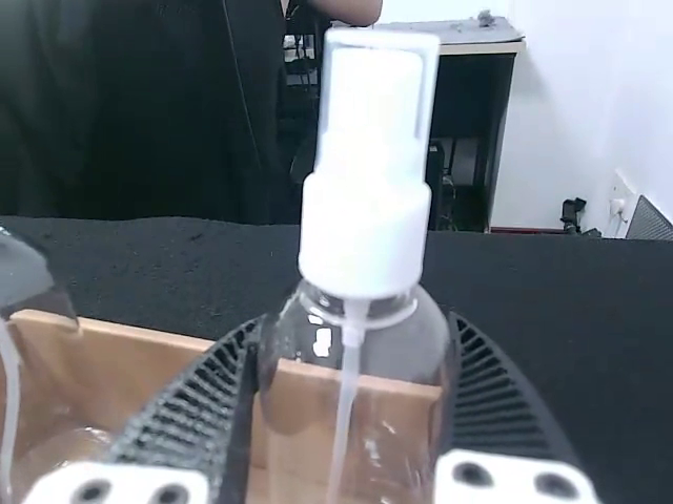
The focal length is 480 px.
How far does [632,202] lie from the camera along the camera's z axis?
3.515 ft

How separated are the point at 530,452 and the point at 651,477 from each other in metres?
0.11

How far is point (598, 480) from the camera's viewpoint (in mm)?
154

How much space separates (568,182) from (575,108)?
21.3 centimetres

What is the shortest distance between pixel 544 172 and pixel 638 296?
4.468 ft

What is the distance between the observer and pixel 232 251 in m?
0.27

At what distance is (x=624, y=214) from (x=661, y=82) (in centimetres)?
30.1

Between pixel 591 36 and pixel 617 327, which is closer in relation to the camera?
pixel 617 327

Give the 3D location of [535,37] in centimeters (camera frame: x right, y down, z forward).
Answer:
(57.5, -58.4, 133.9)

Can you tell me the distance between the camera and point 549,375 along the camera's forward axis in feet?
0.62

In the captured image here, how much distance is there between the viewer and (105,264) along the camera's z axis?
263 mm

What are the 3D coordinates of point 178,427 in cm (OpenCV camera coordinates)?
(-2.8, 3.3, 8.7)

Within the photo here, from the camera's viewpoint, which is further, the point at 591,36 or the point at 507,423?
the point at 591,36

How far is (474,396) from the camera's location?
9.5cm

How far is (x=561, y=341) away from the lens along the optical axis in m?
0.20

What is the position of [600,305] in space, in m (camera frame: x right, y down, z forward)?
(0.124, 0.027, 0.220)

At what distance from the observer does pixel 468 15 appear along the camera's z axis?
1.41 metres

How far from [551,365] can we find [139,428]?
6.45 inches

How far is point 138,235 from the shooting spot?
28.5 cm

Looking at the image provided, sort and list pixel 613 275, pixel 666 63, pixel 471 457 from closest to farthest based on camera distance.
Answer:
pixel 471 457 < pixel 613 275 < pixel 666 63

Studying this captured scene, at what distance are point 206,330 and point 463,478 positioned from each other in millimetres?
162

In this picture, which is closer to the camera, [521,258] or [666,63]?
[521,258]

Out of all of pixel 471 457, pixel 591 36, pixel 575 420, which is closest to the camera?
pixel 471 457
